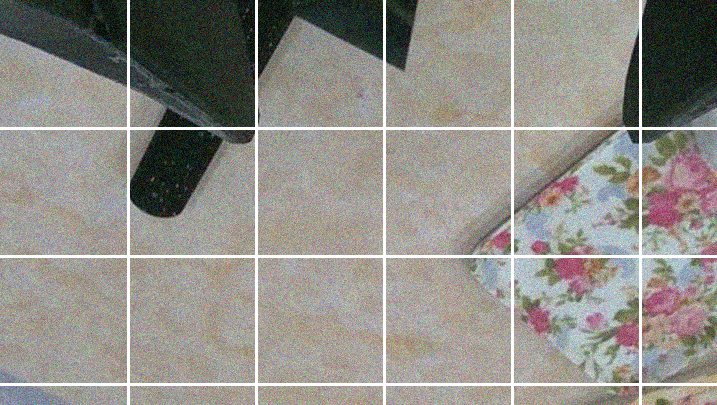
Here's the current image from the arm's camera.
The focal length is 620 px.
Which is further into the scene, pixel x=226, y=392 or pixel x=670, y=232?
pixel x=226, y=392

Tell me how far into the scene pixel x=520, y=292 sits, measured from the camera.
about 47.7 cm

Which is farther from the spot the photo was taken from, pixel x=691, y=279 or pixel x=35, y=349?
pixel x=35, y=349

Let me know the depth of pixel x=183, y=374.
about 55.2 cm

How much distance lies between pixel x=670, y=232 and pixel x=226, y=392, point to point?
about 39.7 cm

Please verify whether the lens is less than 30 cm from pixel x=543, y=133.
no

